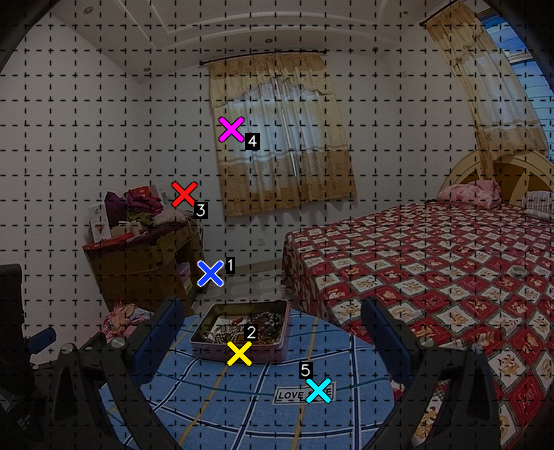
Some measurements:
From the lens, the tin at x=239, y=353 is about 36cm away.
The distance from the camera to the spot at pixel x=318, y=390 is 26cm.
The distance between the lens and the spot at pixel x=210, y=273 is 238cm.
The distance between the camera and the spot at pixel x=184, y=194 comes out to 217cm.
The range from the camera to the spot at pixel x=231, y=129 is 204cm.
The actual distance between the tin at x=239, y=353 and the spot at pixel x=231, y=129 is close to 220cm.
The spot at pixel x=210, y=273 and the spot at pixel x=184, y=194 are 95cm apart.
